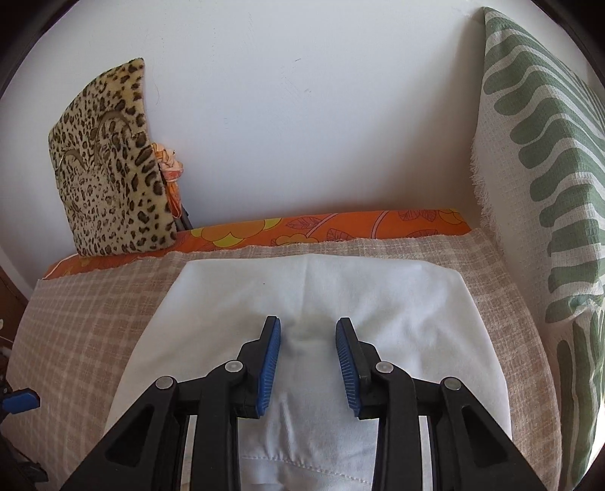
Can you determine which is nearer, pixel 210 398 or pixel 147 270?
pixel 210 398

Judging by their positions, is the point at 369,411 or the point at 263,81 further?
the point at 263,81

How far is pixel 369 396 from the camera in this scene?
66mm

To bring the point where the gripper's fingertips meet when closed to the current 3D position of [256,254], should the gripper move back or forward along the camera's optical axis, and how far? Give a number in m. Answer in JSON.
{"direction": "forward", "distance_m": 0.164}

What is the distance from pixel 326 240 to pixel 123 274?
339 millimetres

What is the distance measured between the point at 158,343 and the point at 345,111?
0.342 metres

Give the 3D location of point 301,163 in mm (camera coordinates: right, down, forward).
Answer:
(-6, -158, 347)

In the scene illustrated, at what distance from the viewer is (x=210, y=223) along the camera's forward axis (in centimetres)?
44.2

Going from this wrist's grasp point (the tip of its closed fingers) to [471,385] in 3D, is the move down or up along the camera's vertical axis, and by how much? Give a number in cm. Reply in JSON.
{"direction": "down", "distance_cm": 2.9}

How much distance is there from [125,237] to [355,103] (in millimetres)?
429

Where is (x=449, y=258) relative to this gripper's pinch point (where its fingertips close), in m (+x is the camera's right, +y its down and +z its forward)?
(0.180, -0.043, 0.130)

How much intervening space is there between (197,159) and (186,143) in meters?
0.036

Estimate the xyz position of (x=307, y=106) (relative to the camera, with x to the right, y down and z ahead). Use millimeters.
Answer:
(2, -222, 278)

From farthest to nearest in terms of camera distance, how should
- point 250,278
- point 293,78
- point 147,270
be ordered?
point 147,270, point 293,78, point 250,278

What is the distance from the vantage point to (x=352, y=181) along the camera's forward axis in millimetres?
360

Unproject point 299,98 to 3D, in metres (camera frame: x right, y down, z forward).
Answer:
(-0.008, -0.231, 0.270)

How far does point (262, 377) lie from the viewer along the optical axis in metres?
0.075

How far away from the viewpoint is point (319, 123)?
0.973ft

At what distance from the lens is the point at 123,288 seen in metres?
0.291

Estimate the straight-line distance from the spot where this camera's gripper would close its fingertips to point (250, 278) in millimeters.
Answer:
58

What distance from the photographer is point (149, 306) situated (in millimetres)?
258

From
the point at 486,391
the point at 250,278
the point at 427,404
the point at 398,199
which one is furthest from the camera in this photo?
the point at 398,199

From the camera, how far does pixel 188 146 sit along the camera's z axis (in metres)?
0.328

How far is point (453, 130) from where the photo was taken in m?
0.266

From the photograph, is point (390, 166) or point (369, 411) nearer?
point (369, 411)

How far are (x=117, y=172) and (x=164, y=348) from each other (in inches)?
13.24

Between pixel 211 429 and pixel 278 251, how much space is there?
0.838 ft
